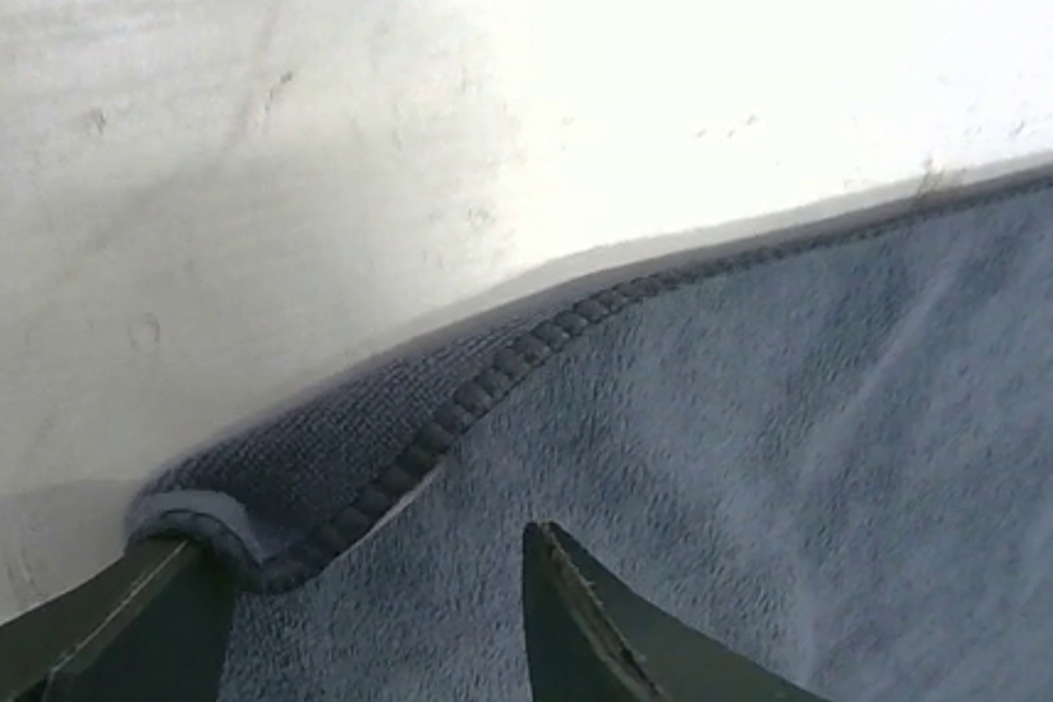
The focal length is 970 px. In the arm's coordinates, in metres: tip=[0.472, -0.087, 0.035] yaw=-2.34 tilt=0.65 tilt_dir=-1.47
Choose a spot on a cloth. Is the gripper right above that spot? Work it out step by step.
Cloth: at (889, 445)
Going straight down, the gripper lands at: (361, 522)
Error right in the picture ≈ 0.138 m
Error up in the picture ≈ -0.018 m (measured in the arm's xy plane; from this camera angle, the point appears above the landing spot)
Picture right, in the arm's axes = (cos(yaw), sin(yaw)) = (cos(-2.34), sin(-2.34)) = (-0.696, -0.718)
Picture up, in the arm's axes = (-sin(yaw), cos(yaw)) = (0.718, -0.696)
Move = error right × picture right + error up × picture up = 0.138 × (-0.696, -0.718) + (-0.018) × (0.718, -0.696) = (-0.109, -0.087) m
Target = tip + move = (0.472, -0.087) + (-0.109, -0.087) = (0.363, -0.174) m
Length of the move = √((-0.109)² + (-0.087)²) = 0.139 m
Lined up (within 0.02 m)? 0.139 ≥ 0.02, so no
